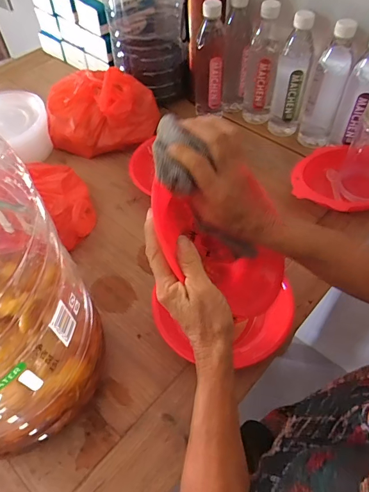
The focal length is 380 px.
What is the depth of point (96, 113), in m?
0.69
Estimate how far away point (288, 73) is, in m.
0.68
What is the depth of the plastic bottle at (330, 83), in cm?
70.3
